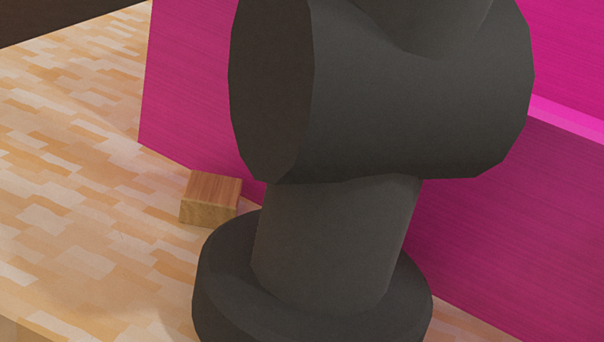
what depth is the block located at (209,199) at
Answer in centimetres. The block located at (209,199) is at a depth of 41.7 cm.
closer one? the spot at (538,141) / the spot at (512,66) In the depth comparison of the spot at (538,141) and the spot at (512,66), the closer one is the spot at (512,66).
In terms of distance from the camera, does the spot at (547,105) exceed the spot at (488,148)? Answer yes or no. yes
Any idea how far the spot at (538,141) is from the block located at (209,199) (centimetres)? The straight-line distance between the spot at (538,141) and the block located at (209,199) is 18.2 cm.
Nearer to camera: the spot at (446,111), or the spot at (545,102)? Between the spot at (446,111) and the spot at (545,102), the one more in the foreground is the spot at (446,111).
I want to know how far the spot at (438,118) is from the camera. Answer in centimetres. In camera coordinates, the spot at (438,118) has a depth of 27.1 cm.
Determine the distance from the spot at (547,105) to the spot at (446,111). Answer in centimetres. Measured in 3D, the distance from the spot at (547,105) to the spot at (446,111) is 48.3 cm.
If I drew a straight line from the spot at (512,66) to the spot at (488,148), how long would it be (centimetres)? Taking depth into account, the spot at (512,66) and the spot at (488,148) are 3.4 cm apart.
